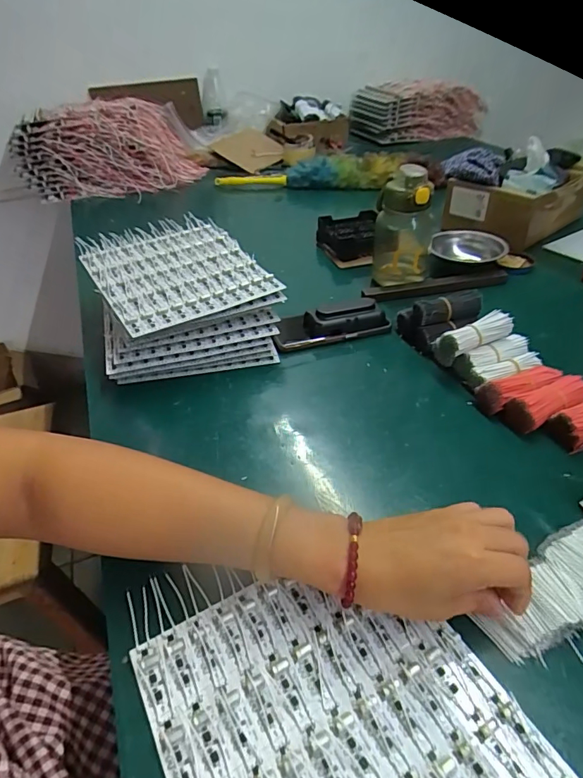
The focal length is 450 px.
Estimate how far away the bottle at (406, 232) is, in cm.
69.5
